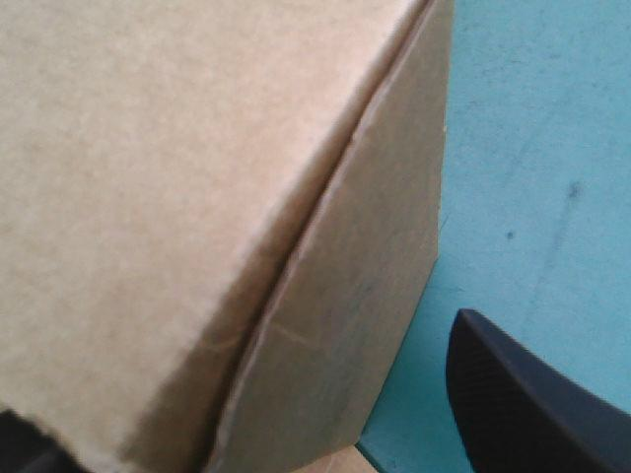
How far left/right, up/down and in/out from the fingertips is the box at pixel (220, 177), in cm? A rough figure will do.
1 centimeter left, 5 centimeters up and 4 centimeters back from the fingertips.
